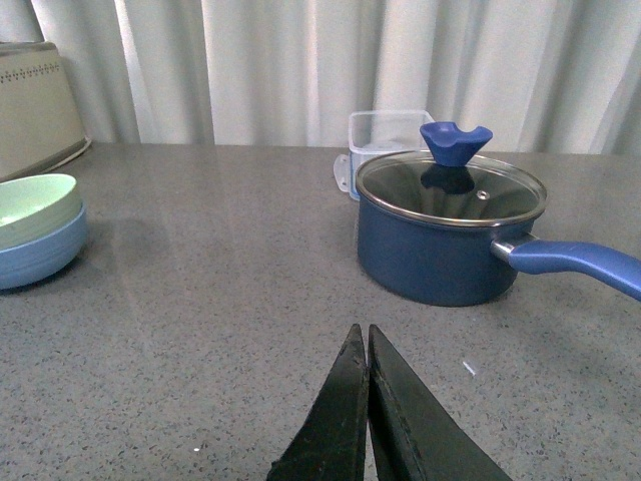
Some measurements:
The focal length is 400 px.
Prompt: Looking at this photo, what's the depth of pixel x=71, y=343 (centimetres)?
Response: Somewhere near 31.9 cm.

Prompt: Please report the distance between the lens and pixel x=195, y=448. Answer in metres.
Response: Roughly 0.242 m from the viewpoint.

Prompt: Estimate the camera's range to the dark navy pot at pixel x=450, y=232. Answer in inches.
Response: Depth: 12.3 in.

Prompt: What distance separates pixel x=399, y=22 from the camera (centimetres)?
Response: Estimated at 63.5 cm.

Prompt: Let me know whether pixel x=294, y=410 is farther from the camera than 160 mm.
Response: Yes.

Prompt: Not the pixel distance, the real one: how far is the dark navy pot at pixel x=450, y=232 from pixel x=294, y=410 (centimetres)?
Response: About 17.5 cm.

